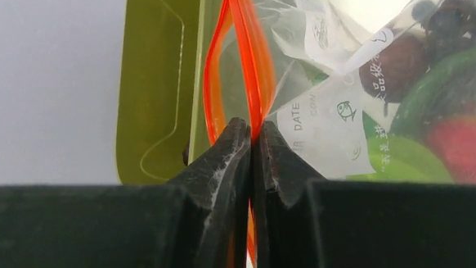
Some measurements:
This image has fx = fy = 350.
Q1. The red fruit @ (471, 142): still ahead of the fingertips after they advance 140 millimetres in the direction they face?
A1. no

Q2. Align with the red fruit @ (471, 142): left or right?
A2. right

